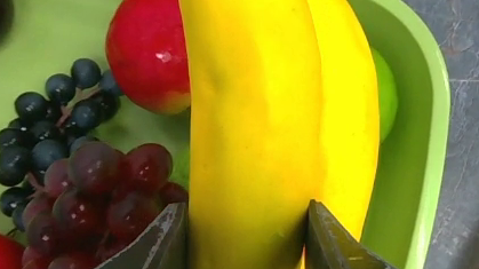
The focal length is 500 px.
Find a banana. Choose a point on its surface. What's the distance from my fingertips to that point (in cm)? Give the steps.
Where the fingertips would meet: pixel (247, 214), depth ≈ 14.9 cm
Banana: pixel (247, 18), depth ≈ 12.2 cm
Forward = object depth − fingertip depth = 12.2 − 14.9 = -2.7 cm
Right of the fingertips ≈ 0.0 cm
Down from the fingertips ≈ -5.1 cm
Straight-line distance = √(forward² + right² + down²) = √((-2.7)² + 0.0² + (-5.1)²) = 5.8 cm
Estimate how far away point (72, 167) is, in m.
0.20
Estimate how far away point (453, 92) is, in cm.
31.4
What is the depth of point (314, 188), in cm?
14.1
